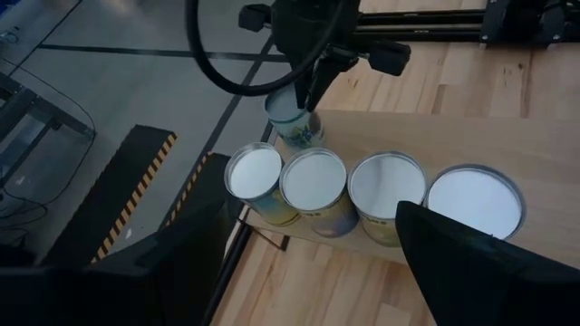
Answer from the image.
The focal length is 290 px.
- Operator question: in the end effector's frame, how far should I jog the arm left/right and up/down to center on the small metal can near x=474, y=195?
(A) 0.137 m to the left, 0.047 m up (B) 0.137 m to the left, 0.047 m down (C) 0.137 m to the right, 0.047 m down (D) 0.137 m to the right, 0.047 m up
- C
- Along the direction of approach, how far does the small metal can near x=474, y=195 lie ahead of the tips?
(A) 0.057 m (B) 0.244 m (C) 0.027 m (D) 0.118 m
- D
